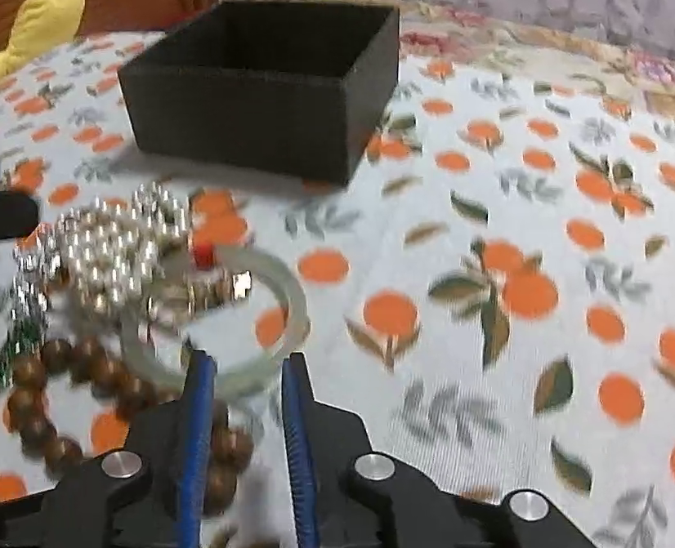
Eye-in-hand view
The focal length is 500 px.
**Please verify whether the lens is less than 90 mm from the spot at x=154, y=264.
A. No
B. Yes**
A. No

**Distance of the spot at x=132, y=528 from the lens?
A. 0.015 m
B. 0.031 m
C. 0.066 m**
C. 0.066 m

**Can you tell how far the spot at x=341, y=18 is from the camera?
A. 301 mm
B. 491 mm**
A. 301 mm

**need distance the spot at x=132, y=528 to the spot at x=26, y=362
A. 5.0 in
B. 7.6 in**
A. 5.0 in

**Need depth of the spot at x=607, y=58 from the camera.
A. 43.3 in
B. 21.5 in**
A. 43.3 in

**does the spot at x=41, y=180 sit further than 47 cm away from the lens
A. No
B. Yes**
A. No

